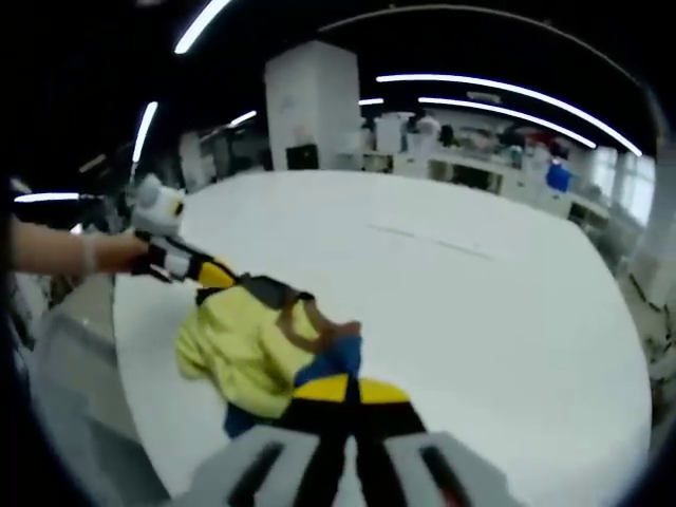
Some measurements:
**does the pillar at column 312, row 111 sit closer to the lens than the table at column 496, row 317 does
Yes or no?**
no

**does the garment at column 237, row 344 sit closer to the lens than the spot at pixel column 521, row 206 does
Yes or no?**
yes

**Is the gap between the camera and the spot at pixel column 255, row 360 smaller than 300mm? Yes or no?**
yes

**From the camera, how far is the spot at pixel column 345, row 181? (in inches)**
about 36.9in

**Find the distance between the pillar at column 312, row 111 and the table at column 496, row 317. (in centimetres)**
about 288.3cm

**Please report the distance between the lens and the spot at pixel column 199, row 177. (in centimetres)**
about 441.1cm

